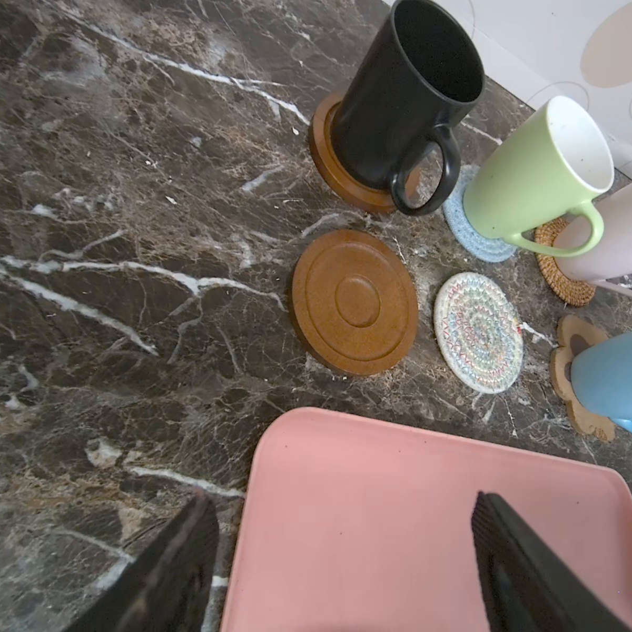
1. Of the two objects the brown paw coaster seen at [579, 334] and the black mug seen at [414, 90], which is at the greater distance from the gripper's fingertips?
The brown paw coaster.
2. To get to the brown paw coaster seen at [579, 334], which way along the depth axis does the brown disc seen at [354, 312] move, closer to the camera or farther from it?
Farther.
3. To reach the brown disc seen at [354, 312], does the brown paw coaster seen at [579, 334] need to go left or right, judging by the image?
Left.
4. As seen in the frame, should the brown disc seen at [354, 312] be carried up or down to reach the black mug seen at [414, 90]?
Up.
